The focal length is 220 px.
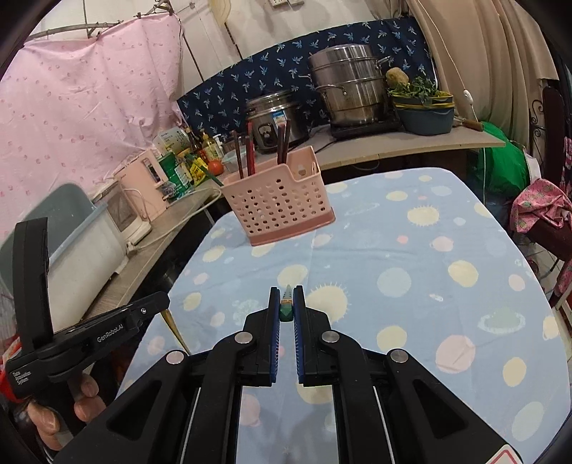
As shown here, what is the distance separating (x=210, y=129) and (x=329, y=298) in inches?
51.16

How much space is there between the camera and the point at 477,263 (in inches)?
8.89

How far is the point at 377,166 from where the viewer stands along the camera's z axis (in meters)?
0.628

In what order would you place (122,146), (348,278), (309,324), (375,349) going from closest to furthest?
1. (309,324)
2. (375,349)
3. (348,278)
4. (122,146)

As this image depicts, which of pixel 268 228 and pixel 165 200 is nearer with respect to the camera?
pixel 268 228

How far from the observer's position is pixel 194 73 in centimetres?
101.5

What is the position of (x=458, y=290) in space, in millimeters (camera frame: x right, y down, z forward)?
(217, 63, 214)

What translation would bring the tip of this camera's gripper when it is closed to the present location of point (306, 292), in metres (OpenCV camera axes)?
(0.027, 0.041, 0.188)

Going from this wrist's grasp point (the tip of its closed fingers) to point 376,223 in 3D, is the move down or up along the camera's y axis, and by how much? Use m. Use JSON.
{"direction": "up", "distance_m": 0.067}

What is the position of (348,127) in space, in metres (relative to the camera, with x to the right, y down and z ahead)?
(0.228, -0.421, 0.734)

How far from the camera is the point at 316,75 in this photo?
659 mm

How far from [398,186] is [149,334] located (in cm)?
62.5

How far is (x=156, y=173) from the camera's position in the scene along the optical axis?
728mm

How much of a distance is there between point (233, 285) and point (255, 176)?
0.651ft

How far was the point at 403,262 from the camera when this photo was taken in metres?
0.287

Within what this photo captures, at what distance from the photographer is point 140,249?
539mm

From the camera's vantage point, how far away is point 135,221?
62.4cm

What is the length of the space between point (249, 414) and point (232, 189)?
0.362 metres

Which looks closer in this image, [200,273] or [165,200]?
[200,273]

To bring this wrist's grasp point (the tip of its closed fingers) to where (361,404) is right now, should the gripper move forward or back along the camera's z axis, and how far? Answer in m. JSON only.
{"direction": "back", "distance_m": 0.083}

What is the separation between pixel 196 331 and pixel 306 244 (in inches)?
9.86

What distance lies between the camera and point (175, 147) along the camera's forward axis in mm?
1071

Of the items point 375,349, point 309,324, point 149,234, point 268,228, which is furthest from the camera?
point 149,234

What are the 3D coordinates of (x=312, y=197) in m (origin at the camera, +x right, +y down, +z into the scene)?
(0.046, -0.079, 0.405)

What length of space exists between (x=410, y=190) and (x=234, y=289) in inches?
16.28

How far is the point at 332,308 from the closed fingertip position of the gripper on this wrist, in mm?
169

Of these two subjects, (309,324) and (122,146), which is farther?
(122,146)
